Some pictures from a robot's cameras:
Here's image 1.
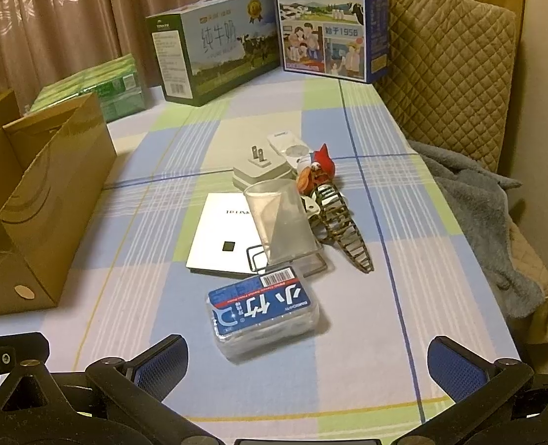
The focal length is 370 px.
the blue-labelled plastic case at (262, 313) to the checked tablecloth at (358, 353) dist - 82 millimetres
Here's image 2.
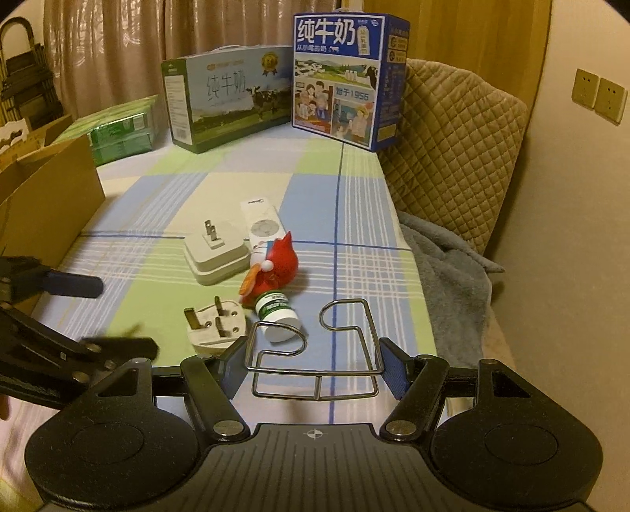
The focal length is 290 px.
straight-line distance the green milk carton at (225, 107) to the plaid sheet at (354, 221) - 375 millimetres
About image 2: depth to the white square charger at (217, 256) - 277 millimetres
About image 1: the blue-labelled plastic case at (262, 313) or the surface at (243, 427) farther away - The blue-labelled plastic case at (262, 313)
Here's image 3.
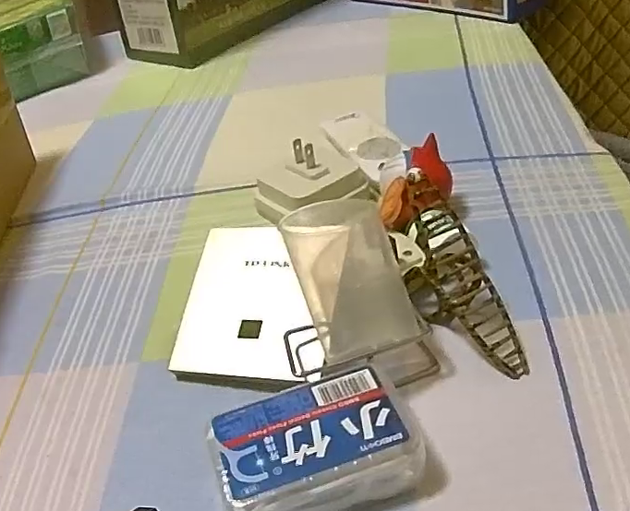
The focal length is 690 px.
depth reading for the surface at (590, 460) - 275 millimetres
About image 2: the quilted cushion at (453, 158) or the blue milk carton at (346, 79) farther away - The quilted cushion
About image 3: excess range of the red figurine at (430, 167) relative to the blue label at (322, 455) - 151 millimetres
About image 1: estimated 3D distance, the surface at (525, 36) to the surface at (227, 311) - 996 millimetres
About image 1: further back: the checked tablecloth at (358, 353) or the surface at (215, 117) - The surface at (215, 117)
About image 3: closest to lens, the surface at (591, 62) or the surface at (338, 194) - The surface at (338, 194)
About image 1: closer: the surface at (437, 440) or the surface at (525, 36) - The surface at (437, 440)
